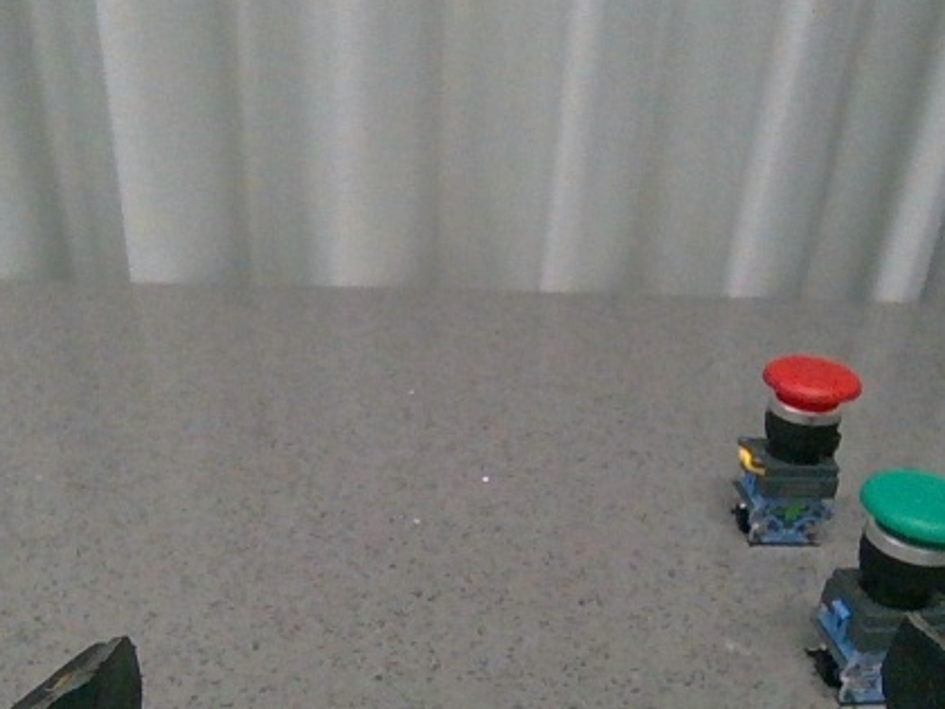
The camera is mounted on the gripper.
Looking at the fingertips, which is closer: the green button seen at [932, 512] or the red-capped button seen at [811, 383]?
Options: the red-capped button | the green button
the green button
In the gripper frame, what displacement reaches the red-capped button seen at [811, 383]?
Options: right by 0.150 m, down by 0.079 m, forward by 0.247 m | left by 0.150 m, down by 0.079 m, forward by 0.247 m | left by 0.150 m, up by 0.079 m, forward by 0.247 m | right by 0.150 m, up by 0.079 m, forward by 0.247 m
right by 0.150 m, down by 0.079 m, forward by 0.247 m
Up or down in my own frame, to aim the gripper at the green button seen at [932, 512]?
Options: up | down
down
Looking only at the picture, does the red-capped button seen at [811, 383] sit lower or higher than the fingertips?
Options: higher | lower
higher
